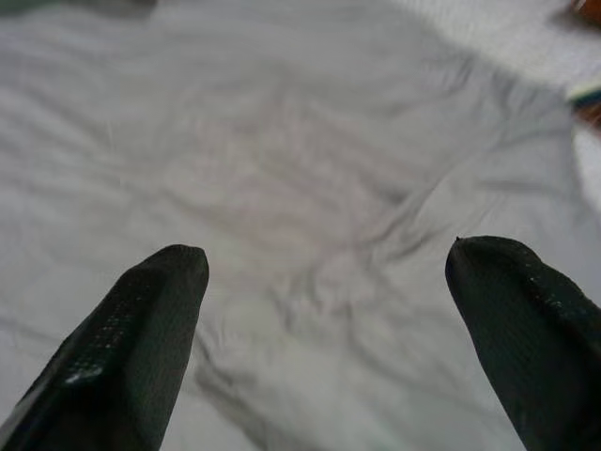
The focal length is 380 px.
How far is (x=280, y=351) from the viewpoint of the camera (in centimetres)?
23.8

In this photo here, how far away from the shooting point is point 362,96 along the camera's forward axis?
19.91 inches

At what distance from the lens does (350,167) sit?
419 mm

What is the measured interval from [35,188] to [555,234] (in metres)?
0.52

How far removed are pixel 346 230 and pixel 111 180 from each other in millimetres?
278

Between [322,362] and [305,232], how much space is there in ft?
0.51

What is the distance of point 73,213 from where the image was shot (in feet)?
1.33

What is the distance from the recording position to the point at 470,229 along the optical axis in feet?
0.98

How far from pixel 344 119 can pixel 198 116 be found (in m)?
0.19

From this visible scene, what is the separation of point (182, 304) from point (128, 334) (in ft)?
0.07

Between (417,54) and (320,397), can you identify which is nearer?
(320,397)

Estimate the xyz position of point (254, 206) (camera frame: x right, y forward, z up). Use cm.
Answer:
(-5.2, 40.0, 2.1)

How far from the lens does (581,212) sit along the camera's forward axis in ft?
0.97

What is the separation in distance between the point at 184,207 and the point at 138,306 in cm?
35.4

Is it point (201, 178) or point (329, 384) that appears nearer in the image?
point (329, 384)

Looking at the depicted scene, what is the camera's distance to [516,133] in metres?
0.37

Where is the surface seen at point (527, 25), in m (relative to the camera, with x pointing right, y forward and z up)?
(0.371, 0.628, 0.333)

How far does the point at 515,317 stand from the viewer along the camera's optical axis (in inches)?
2.88

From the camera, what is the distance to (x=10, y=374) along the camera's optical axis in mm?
296

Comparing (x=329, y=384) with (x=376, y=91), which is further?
(x=376, y=91)

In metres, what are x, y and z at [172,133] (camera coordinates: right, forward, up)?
(-0.169, 0.488, 0.118)

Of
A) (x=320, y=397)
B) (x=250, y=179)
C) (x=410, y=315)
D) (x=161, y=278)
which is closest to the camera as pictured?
(x=161, y=278)

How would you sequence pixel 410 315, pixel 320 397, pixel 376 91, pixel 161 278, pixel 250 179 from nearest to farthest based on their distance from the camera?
pixel 161 278
pixel 320 397
pixel 410 315
pixel 250 179
pixel 376 91
